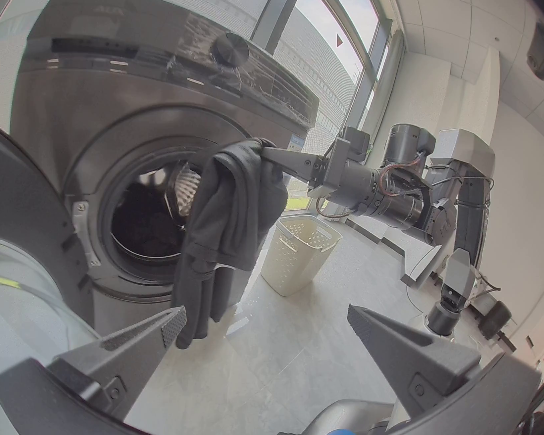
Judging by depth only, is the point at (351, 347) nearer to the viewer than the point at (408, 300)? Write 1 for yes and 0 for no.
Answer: 1
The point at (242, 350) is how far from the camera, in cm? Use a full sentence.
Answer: The camera sees the point at (242, 350) at a depth of 53.1 cm.
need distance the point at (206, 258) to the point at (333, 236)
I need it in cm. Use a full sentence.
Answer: A string stretched from the point at (206, 258) to the point at (333, 236) would measure 92.9 cm.
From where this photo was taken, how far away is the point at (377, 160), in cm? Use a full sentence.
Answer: Seen from the camera, the point at (377, 160) lies at a depth of 203.6 cm.
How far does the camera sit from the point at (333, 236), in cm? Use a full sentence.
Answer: From where the picture was taken, the point at (333, 236) is about 99.6 cm away.
